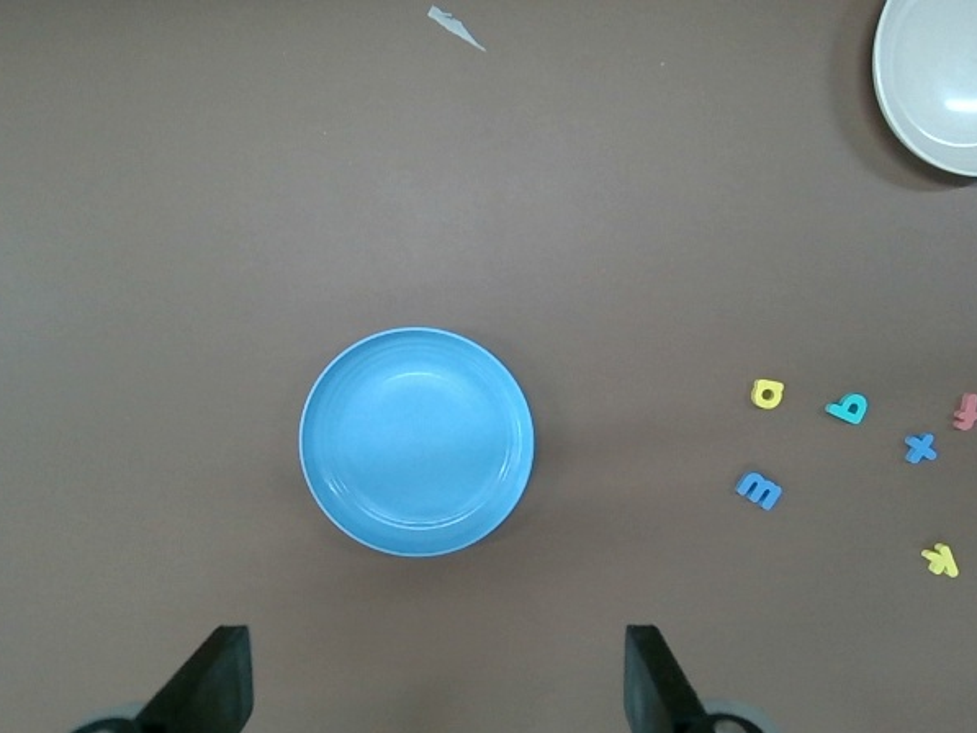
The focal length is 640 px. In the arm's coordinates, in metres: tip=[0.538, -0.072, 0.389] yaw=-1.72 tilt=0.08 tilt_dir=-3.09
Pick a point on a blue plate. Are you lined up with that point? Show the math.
Blue plate: at (418, 421)
Going straight down, the gripper lands at: (460, 397)
Offset right in the picture ≈ -0.037 m
Offset up in the picture ≈ -0.021 m
Picture right, in the arm's axes = (cos(yaw), sin(yaw)) = (cos(-1.72), sin(-1.72)) = (-0.149, -0.989)
Picture up, in the arm's axes = (-sin(yaw), cos(yaw)) = (0.989, -0.149)
Move = offset right * picture right + offset up * picture up = -0.037 * (-0.149, -0.989) + (-0.021) * (0.989, -0.149) = (-0.015, 0.040) m
Goal = tip + move = (0.538, -0.072) + (-0.015, 0.040) = (0.523, -0.032) m
Length of the move = sqrt((-0.015)^2 + 0.040^2) = 0.043 m
Lined up (within 0.02 m)? 0.043 >= 0.02, so no
